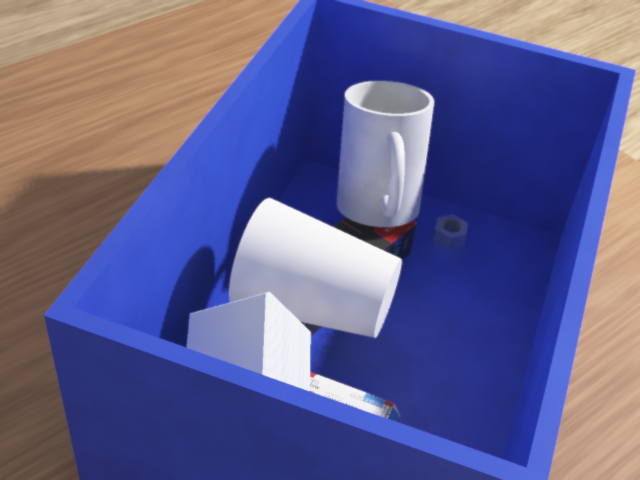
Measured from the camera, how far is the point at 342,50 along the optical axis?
735 millimetres

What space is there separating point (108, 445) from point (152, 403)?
0.225 ft

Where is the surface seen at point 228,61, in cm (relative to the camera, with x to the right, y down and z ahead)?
(-9.6, -18.7, 93.7)

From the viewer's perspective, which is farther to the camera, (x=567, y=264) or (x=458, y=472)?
(x=567, y=264)

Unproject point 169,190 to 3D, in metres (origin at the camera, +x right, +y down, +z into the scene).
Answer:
(-0.091, -0.030, 0.539)

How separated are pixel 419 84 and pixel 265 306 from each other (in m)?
0.301

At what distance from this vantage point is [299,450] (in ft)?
1.491

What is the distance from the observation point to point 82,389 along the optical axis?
1.618 feet

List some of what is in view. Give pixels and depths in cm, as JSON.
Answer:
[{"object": "nut", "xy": [452, 226], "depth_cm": 76.7}, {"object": "cup", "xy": [314, 271], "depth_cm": 58.5}]

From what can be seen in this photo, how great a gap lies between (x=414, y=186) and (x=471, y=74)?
10.2 centimetres

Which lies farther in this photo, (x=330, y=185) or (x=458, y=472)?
(x=330, y=185)

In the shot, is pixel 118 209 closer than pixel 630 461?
No

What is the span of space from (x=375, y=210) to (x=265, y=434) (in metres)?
0.275

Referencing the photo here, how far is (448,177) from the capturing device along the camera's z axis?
0.781 meters

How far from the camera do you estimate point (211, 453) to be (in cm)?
48.8

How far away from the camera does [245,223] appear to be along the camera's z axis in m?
0.708

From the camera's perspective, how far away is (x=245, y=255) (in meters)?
0.588

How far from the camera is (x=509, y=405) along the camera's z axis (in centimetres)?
64.4
